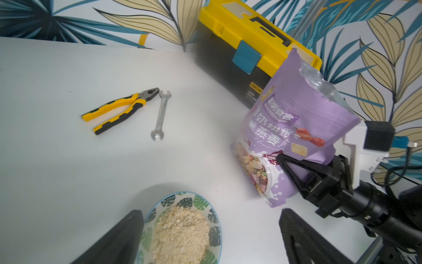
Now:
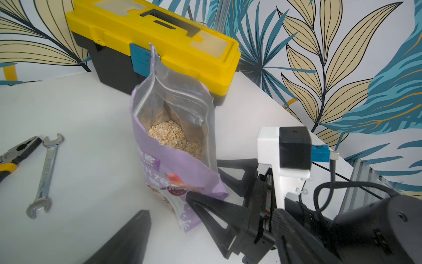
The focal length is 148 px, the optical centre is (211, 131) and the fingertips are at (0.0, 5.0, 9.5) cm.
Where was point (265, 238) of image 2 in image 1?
[342, 193]
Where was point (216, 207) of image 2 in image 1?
[305, 163]
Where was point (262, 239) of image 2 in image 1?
[340, 194]
